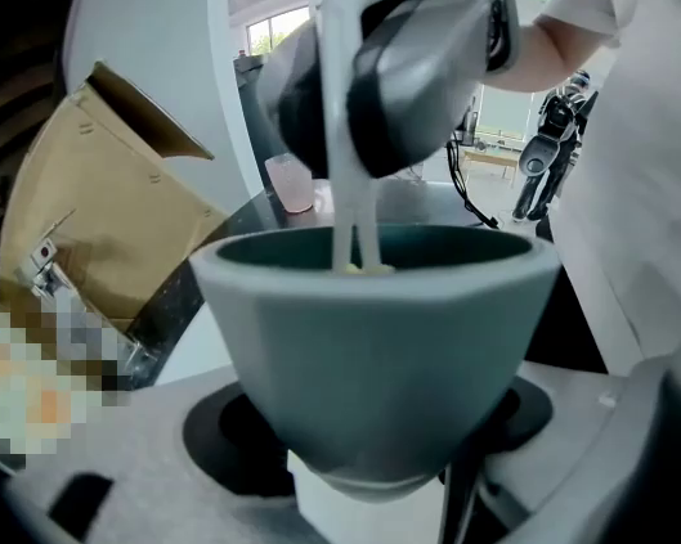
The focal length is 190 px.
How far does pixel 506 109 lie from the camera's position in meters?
2.533

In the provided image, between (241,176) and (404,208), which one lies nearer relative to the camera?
(404,208)

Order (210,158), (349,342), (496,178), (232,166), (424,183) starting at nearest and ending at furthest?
1. (349,342)
2. (210,158)
3. (424,183)
4. (232,166)
5. (496,178)

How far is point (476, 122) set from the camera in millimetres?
3015

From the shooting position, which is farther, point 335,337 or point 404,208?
point 404,208

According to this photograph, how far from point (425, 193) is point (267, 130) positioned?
855 mm

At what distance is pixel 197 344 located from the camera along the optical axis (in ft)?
0.670

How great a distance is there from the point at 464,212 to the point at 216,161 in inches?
32.56

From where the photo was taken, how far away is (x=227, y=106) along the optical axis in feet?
1.628

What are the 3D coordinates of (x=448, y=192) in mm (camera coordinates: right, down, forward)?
(230, -172, 357)

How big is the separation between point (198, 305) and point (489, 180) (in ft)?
12.208

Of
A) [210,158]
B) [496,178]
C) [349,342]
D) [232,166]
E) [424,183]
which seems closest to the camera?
[349,342]

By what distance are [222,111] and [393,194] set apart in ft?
2.134

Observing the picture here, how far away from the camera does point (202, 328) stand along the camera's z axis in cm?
21.9

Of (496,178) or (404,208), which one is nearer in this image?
(404,208)

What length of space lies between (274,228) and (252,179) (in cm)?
54.0

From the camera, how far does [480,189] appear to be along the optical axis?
2219mm

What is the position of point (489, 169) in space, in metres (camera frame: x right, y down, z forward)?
(2.587, -1.815, 2.551)

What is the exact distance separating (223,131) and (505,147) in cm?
460.5

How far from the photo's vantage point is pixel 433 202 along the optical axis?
1.096ft

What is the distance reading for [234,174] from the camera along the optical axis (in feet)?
2.141

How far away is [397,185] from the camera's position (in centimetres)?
40.5

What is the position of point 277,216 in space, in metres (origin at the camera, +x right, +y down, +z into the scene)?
(-0.126, -0.108, 0.371)
